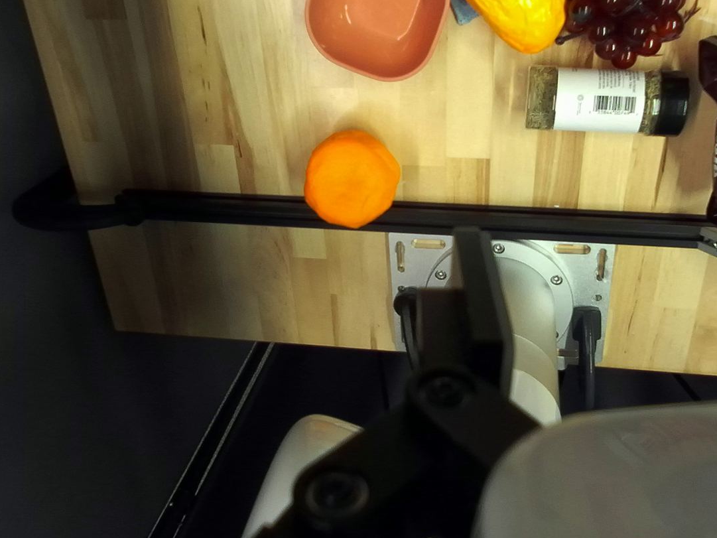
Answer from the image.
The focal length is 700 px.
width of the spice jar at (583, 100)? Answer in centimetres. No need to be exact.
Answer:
Around 4 centimetres across.
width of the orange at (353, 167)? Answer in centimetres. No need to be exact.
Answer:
Around 7 centimetres across.
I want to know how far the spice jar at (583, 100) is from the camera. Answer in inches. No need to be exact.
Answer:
It's 19 inches away.
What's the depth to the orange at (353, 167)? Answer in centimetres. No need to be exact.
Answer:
About 52 centimetres.
